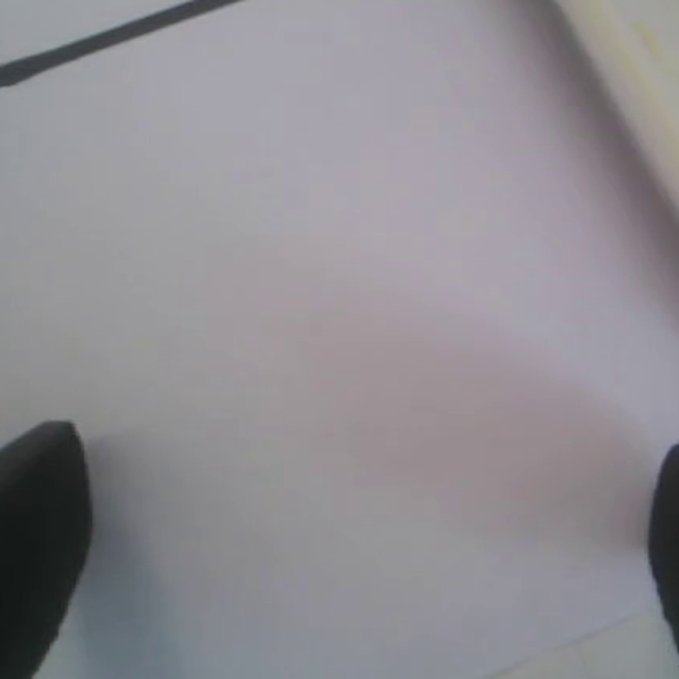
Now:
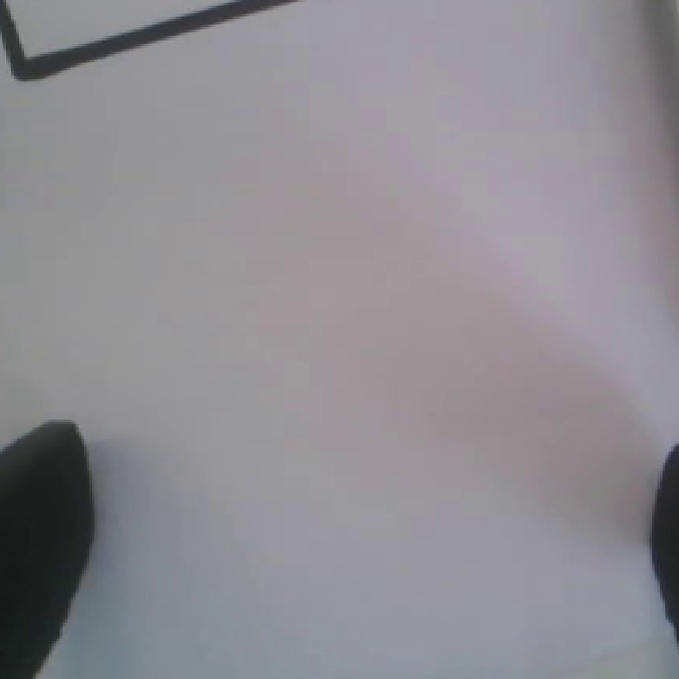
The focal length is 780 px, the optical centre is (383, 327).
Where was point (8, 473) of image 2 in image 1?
on the gripper
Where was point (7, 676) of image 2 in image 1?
on the gripper
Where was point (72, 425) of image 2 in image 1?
on the gripper
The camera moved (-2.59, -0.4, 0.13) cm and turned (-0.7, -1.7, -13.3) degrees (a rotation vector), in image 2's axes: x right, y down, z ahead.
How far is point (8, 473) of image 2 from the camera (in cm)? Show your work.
Match in image 1: it moves with the camera, so can't triangulate
Depth ≈ 9.8 cm
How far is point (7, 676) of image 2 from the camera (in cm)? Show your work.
Match in image 1: it moves with the camera, so can't triangulate
Depth ≈ 9.8 cm
